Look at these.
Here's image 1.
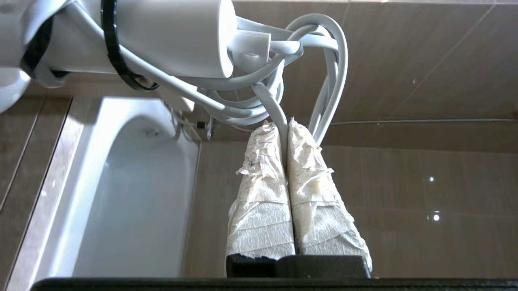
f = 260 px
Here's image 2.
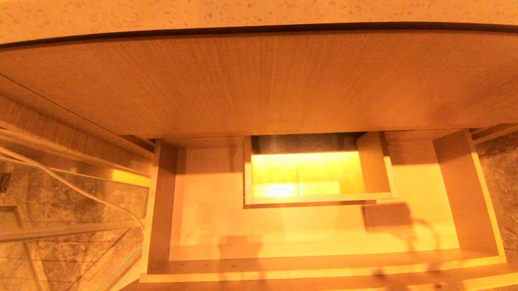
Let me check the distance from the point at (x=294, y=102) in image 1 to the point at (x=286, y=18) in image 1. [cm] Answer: 38.8 centimetres
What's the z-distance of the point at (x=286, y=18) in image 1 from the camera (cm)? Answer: 60.0 centimetres
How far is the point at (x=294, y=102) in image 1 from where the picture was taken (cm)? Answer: 95.8 centimetres
